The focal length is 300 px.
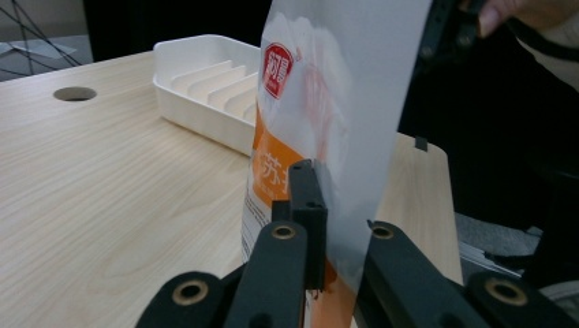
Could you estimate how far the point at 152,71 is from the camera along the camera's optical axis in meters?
0.51

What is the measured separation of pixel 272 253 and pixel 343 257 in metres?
0.02

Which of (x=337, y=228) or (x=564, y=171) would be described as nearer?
(x=337, y=228)

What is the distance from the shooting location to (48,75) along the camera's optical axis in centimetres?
42.6

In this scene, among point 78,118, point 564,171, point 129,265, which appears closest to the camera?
point 129,265

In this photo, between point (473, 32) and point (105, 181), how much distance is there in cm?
33.0

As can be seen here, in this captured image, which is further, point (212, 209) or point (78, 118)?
point (78, 118)

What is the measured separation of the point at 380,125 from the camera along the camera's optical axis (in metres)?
0.06

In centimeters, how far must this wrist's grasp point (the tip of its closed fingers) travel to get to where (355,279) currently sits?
4.7

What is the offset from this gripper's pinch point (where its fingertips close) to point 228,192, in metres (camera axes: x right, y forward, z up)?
(-0.073, 0.194, -0.021)

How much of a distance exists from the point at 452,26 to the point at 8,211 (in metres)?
0.36

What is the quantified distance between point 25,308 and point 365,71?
0.24 metres

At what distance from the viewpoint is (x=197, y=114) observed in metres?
0.35

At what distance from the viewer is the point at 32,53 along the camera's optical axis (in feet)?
4.36

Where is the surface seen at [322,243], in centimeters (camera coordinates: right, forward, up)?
(0.9, 7.7, -2.1)

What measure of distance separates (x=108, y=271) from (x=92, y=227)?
0.05 m

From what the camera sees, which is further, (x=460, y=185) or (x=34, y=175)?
(x=460, y=185)

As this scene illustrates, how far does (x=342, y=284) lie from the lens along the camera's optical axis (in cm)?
7.5

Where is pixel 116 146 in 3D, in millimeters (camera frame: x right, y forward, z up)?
(-192, 328, 19)

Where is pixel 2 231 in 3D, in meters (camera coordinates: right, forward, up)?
(-0.215, 0.220, -0.050)

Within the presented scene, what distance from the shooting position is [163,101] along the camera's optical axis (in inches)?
14.50

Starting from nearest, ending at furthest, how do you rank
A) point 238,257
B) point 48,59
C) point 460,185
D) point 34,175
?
point 238,257 → point 34,175 → point 460,185 → point 48,59

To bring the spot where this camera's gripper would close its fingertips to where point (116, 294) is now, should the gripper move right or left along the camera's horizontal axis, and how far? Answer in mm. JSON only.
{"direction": "left", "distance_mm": 128}

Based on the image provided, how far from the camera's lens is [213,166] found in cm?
33.7

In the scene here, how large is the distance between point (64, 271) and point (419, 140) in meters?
0.50

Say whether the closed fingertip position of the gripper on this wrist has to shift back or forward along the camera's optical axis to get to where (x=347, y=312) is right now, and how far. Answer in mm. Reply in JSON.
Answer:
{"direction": "back", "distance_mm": 39}

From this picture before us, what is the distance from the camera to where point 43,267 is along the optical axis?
0.21 metres
